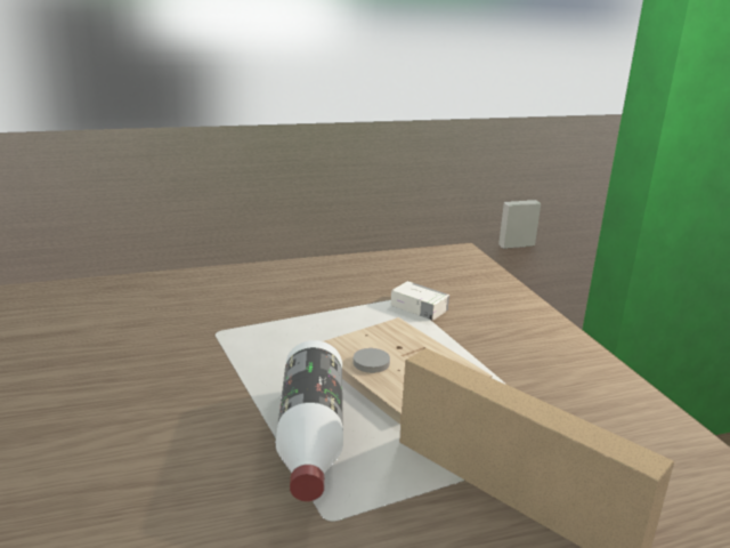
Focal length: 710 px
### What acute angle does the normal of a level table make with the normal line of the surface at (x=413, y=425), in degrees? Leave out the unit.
90

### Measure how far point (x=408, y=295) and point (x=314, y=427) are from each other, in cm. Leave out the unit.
37.5

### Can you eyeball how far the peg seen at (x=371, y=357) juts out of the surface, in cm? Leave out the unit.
0.8

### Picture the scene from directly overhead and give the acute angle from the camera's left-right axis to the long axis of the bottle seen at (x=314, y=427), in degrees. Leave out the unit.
88

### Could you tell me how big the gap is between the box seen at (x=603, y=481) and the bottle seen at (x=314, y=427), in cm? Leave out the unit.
5.8

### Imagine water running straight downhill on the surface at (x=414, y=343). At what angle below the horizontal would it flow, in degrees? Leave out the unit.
1

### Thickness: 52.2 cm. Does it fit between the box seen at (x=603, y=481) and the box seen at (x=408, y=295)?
No

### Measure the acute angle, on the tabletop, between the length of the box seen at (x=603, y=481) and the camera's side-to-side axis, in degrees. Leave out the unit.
42

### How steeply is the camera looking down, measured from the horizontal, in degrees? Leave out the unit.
24

